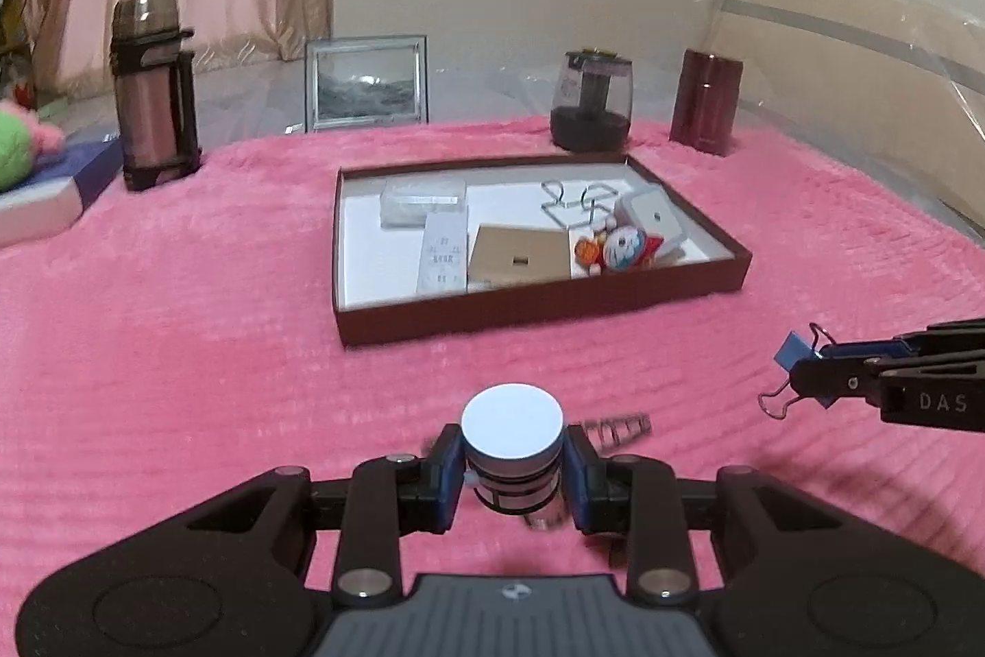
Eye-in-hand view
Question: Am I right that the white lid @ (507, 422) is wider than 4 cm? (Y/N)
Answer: N

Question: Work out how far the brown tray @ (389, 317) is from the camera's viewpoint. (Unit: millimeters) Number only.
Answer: 339

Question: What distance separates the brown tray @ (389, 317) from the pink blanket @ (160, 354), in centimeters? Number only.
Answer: 18.3

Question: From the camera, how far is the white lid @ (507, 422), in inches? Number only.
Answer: 5.5

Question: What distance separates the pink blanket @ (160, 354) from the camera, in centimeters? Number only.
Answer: 31.3

